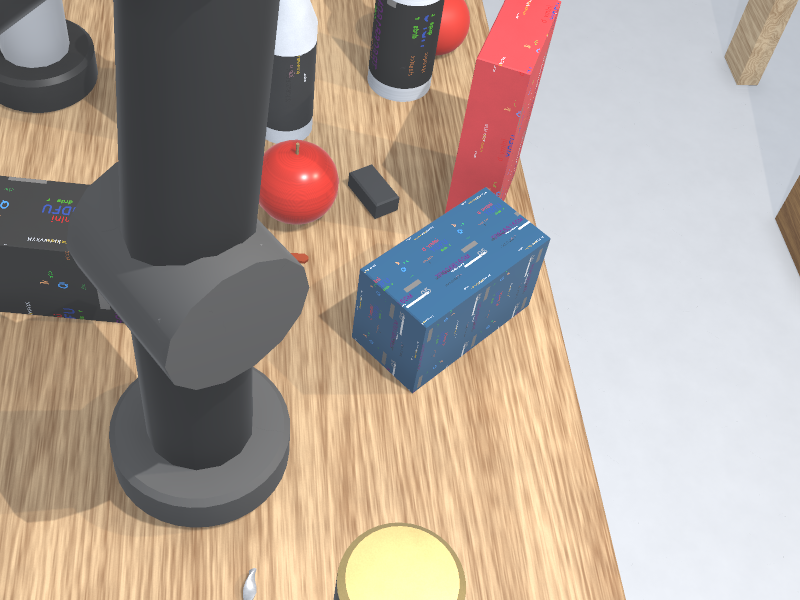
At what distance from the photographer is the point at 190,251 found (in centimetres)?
49.3

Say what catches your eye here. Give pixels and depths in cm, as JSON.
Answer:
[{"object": "box", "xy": [447, 287], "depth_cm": 70.5}]

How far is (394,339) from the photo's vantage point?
28.45 inches

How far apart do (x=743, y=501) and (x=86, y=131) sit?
1332 millimetres

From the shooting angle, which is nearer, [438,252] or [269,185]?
[438,252]

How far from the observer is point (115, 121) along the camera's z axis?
2.894 feet

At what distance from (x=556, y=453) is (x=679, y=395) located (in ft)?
4.088

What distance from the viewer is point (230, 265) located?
0.498 meters

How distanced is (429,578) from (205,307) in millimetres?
177

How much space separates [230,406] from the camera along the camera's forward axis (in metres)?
0.611

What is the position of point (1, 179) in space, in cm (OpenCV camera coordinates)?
(-27.6, -8.4, 72.7)

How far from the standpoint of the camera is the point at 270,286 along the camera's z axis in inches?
20.61

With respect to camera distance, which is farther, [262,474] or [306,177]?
[306,177]

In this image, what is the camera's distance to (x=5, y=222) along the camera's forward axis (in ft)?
2.309

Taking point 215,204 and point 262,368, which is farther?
point 262,368

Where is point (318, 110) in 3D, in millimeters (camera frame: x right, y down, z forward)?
(-71, -166, 917)

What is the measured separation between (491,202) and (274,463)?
0.247 metres

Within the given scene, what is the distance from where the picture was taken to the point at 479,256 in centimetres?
72.5
